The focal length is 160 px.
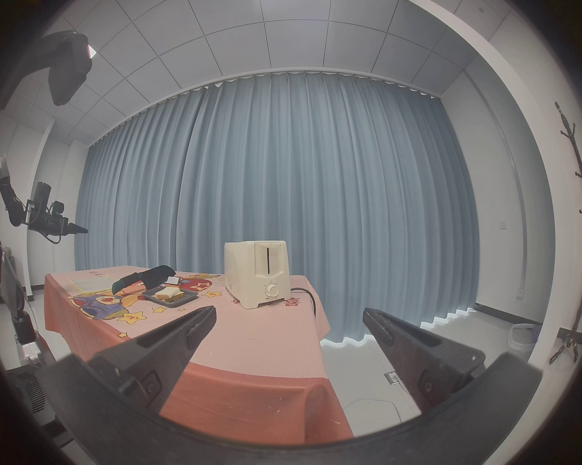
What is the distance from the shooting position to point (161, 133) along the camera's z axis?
1368 mm

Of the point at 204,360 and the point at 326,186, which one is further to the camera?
the point at 326,186

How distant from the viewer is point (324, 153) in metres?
1.284

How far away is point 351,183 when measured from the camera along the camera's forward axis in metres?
1.264

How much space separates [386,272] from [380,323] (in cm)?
137.6

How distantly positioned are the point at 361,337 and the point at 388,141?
184.7 centimetres

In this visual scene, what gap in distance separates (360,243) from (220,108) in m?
1.976

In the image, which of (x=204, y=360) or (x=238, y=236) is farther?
(x=238, y=236)

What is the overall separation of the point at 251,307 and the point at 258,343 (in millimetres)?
138

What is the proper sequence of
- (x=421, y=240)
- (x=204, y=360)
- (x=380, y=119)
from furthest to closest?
(x=380, y=119)
(x=421, y=240)
(x=204, y=360)

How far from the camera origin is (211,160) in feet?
4.344

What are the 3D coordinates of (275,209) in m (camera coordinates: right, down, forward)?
(-0.119, -0.190, 1.274)

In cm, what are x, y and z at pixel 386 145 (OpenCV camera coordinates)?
(93.8, -85.2, 126.2)

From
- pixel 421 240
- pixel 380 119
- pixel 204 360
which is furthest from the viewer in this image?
pixel 380 119

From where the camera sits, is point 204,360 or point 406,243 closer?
point 204,360

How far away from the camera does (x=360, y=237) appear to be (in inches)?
48.59

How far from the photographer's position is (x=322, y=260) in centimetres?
124.9

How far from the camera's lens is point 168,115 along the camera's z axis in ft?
4.537

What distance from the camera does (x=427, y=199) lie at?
1.200 m

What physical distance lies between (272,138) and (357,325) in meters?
1.835

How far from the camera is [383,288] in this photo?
1188 mm

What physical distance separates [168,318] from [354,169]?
1498 millimetres

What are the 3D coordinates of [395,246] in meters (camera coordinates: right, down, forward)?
(0.903, 0.114, 1.205)
